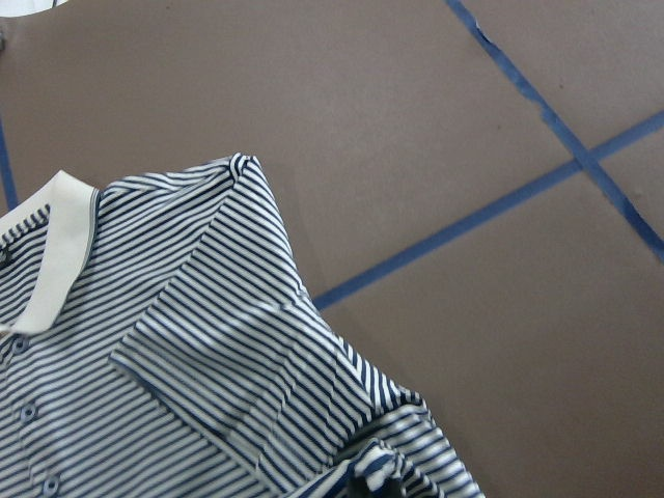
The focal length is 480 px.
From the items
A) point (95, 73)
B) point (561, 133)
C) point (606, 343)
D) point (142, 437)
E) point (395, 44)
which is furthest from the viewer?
point (95, 73)

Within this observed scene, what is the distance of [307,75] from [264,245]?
0.519ft

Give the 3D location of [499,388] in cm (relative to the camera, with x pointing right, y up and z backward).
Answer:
(9.8, -8.3, -28.4)

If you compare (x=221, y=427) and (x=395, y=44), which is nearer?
(x=221, y=427)

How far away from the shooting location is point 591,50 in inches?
13.99

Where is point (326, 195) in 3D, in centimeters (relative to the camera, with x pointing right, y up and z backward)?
(-0.5, 3.8, -35.0)

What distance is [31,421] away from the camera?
0.319m

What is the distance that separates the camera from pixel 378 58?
0.387m

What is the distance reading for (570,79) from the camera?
35.0 cm

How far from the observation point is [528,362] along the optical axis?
0.286 meters

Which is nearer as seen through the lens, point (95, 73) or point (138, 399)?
point (138, 399)

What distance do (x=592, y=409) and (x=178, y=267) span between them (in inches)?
10.80

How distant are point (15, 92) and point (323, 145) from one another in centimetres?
30.5

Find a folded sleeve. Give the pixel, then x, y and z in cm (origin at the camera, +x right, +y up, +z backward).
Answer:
(208, 353), at (-7.9, -6.7, -30.4)

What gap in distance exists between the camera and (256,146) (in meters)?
0.375

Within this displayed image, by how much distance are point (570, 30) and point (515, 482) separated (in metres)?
0.322

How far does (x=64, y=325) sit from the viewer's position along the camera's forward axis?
1.122ft

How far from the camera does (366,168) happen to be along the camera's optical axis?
13.87 inches
